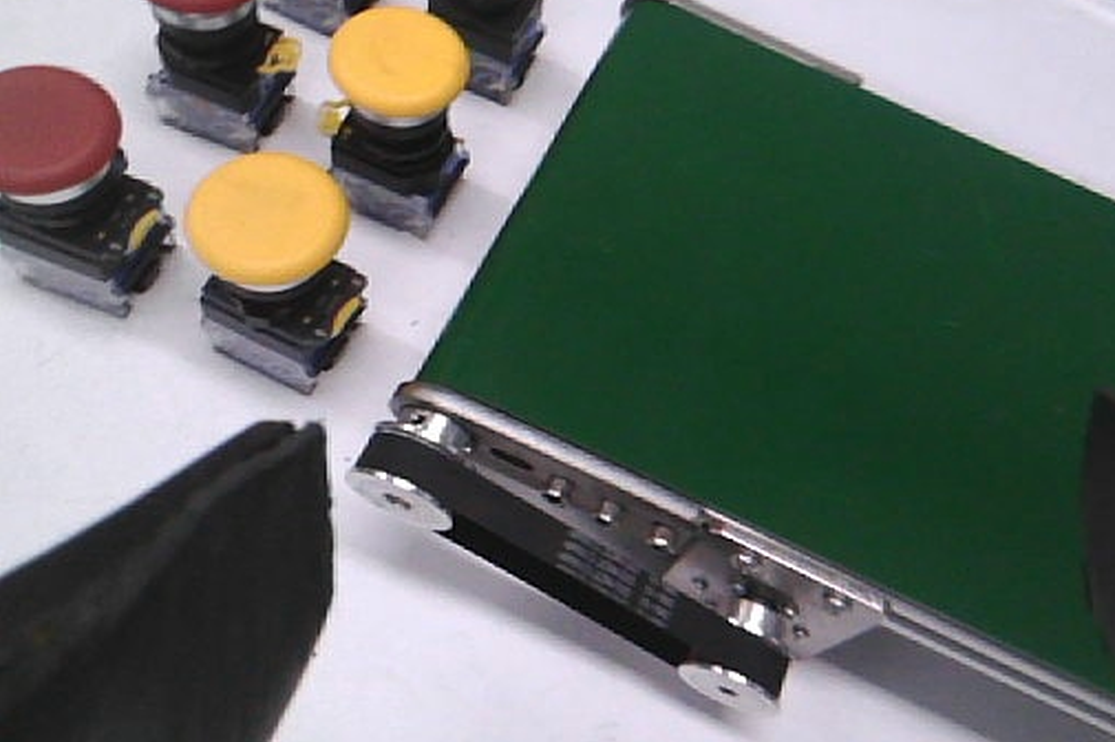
### Measure the width of the yellow button at (270, 217) from the image.
3.6 cm

### depth from camera for the yellow button at (270, 217)
27.2 cm

